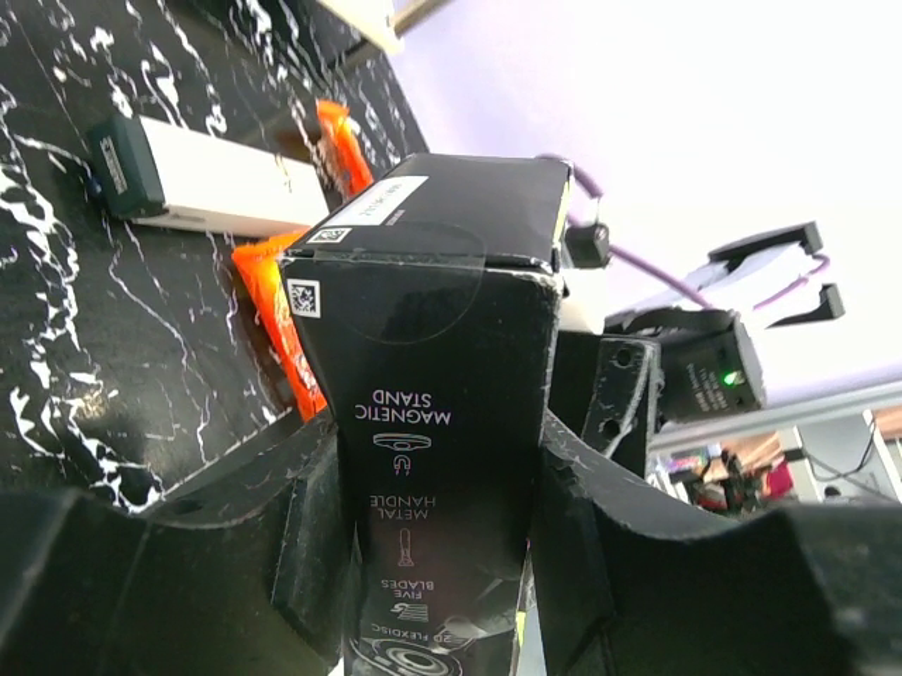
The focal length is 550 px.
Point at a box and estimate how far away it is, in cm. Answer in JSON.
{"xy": [167, 175], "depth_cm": 32.9}
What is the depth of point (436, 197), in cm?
11.6
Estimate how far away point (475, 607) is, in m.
0.127
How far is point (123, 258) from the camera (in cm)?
33.4
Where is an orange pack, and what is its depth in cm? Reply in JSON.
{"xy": [255, 259], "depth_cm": 40.1}
